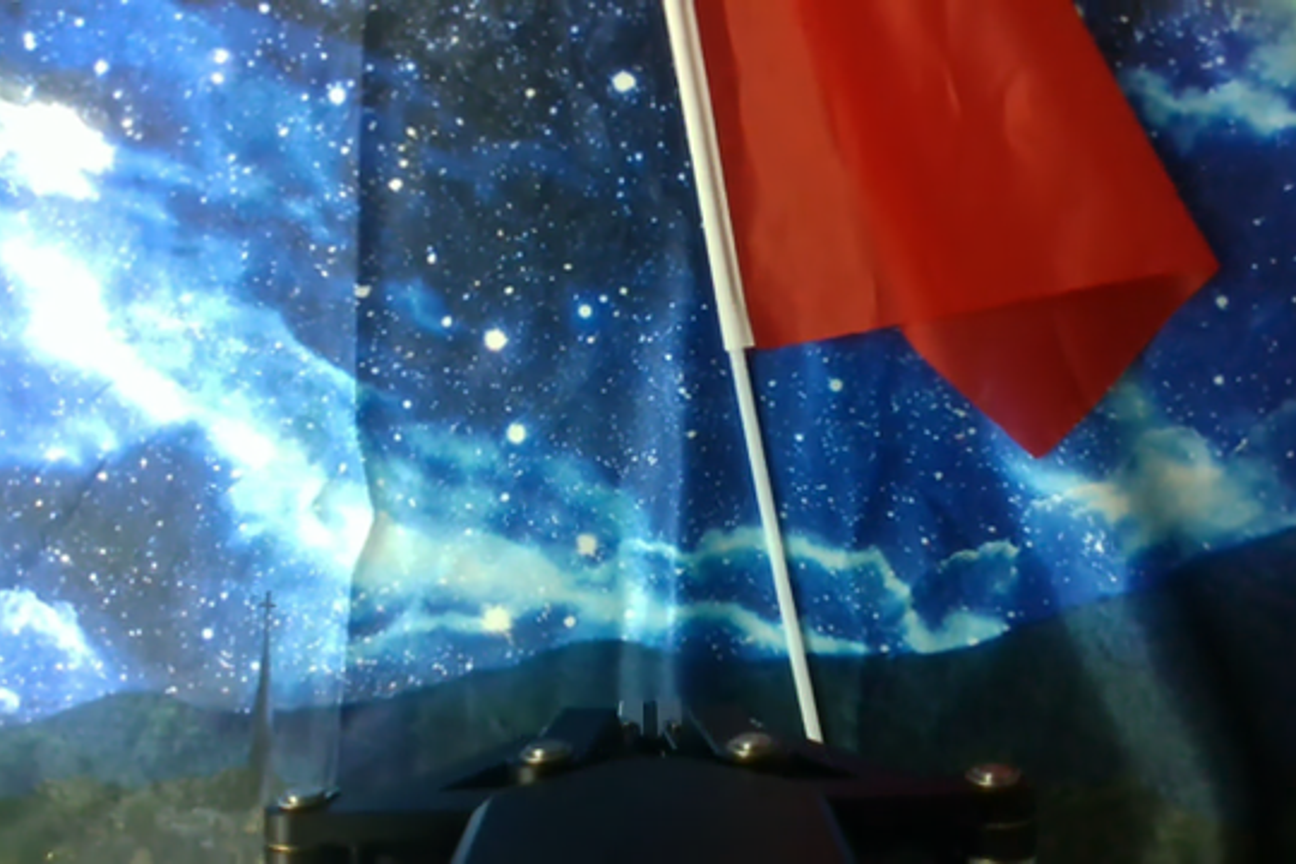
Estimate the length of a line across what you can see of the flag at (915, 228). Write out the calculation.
Actual size ≈ 16.9 cm
Endpoints: (730, 228), (1196, 228)
Size in the image = 1196 - 730 = 466 px
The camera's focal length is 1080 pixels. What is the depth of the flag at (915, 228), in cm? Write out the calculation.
Depth = focal length * actual size / size in the image = 1080 * 16.9 / 466 = 39.2 cm
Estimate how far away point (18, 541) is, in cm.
45.1
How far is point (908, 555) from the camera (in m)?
0.415
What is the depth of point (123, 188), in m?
0.442
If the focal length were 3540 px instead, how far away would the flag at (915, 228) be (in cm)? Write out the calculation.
Depth = focal length * actual size / size in the image = 3540 * 16.9 / 466 = 128.4 cm
